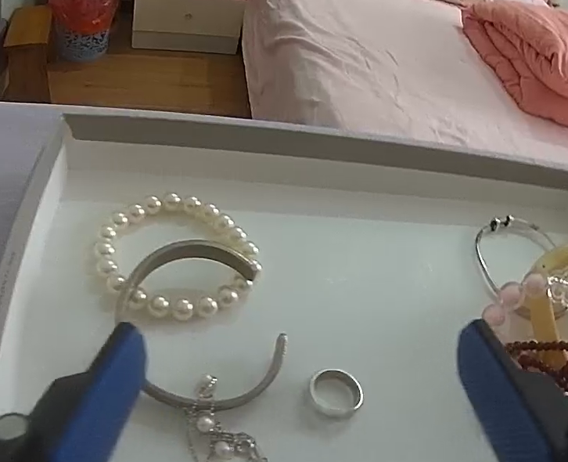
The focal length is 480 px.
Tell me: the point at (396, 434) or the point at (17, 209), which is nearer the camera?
The point at (396, 434)

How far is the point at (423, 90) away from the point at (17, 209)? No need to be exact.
100 cm

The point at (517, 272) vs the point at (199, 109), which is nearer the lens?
The point at (517, 272)

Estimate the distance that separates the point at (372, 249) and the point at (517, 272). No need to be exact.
9 cm

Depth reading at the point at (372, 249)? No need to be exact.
23 cm

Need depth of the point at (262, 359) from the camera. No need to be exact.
18 cm

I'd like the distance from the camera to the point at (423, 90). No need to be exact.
104 cm

